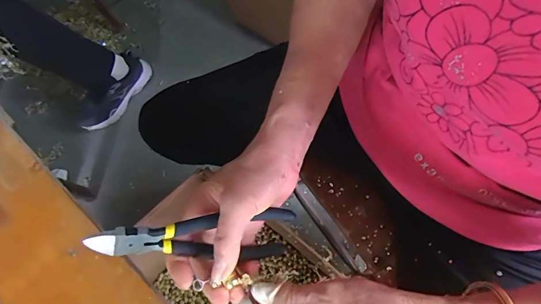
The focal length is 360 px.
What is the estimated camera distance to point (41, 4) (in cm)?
115.5

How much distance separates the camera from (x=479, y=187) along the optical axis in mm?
319

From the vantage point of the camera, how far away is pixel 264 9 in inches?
37.81

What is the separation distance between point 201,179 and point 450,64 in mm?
526

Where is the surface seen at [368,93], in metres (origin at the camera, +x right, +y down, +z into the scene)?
(0.101, -0.060, 0.366)

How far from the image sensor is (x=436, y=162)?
1.079ft

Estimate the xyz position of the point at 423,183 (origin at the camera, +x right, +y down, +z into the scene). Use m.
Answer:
(0.150, 0.031, 0.350)

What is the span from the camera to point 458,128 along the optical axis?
0.268 metres

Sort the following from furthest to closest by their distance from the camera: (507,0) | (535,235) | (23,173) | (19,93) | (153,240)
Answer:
(19,93) → (23,173) → (535,235) → (153,240) → (507,0)

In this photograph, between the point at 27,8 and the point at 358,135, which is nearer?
the point at 358,135

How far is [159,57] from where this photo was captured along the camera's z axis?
1.081 metres

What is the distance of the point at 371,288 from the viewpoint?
25.0cm

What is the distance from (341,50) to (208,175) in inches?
16.30

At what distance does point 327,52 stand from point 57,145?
0.954 metres

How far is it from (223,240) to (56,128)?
0.953m

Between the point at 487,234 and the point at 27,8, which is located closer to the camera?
the point at 487,234

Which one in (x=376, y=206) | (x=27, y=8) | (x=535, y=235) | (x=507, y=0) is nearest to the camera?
(x=507, y=0)

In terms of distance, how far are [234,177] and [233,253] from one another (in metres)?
0.056

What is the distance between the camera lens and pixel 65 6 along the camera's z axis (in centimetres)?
118.8

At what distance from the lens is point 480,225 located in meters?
0.354

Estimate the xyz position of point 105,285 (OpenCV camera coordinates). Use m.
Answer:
(-0.161, 0.130, 0.349)

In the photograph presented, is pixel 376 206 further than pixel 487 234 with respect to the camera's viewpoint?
Yes

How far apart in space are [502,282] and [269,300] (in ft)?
0.937
